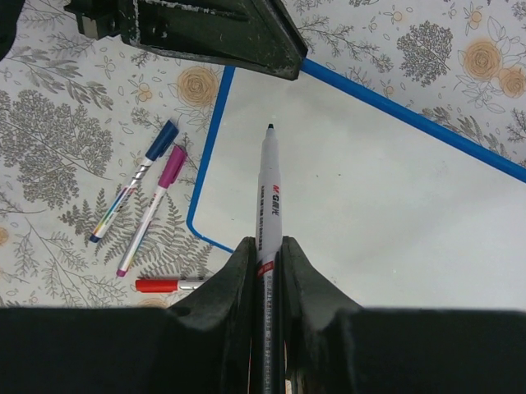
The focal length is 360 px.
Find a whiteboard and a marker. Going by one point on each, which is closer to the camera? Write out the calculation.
Whiteboard: pixel (422, 229), depth: about 25.0 cm
Marker: pixel (168, 131), depth: about 34.0 cm
Compare the depths: 25.0 < 34.0
Closer: whiteboard
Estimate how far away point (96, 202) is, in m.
0.353
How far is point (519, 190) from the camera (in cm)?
20.0
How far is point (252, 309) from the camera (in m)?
0.105
